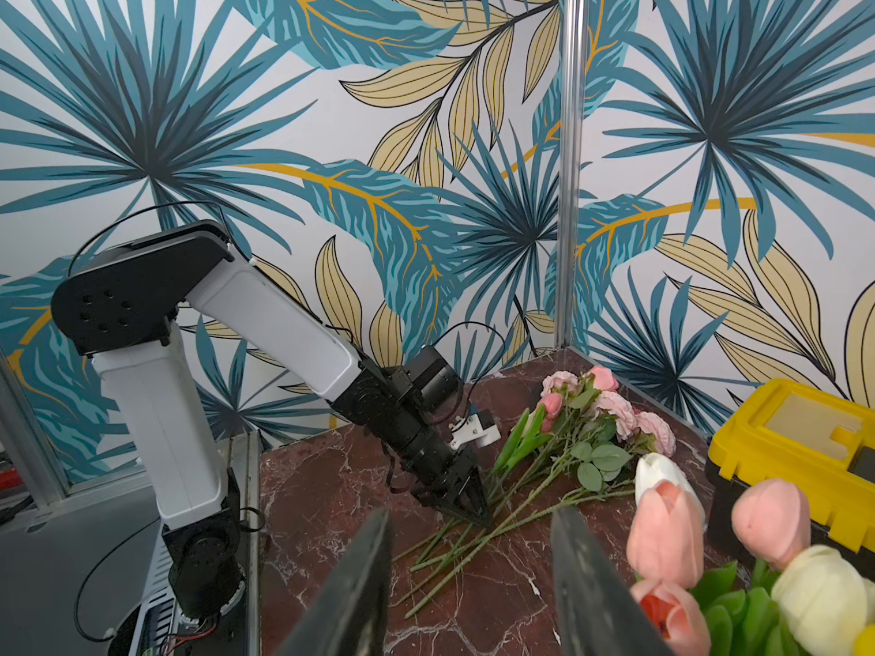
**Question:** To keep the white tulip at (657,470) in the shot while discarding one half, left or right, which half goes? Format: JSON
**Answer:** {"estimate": "left"}

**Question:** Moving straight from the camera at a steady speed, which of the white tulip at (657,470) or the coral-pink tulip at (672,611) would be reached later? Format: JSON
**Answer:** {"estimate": "the white tulip"}

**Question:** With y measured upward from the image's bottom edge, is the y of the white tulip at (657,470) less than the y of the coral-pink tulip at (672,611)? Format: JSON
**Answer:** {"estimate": "no"}

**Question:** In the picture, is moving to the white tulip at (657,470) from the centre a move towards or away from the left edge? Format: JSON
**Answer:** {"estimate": "away from"}

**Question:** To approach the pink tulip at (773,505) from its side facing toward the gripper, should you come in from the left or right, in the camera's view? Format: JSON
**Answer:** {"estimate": "left"}

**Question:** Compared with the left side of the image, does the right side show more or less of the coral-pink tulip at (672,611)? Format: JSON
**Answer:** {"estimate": "more"}

